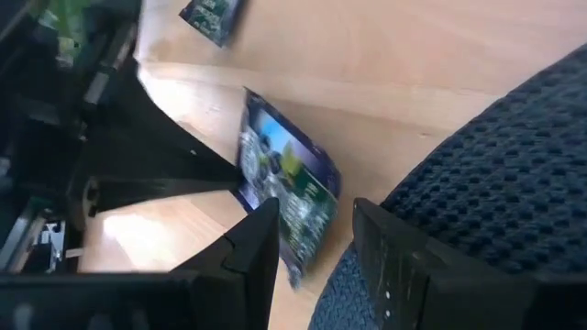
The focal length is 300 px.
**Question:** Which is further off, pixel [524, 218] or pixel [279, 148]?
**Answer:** Pixel [279, 148].

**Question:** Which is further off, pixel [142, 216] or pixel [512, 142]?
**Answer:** Pixel [142, 216].

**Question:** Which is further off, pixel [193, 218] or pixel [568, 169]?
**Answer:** Pixel [193, 218].

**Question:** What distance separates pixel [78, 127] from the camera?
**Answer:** 134 mm.

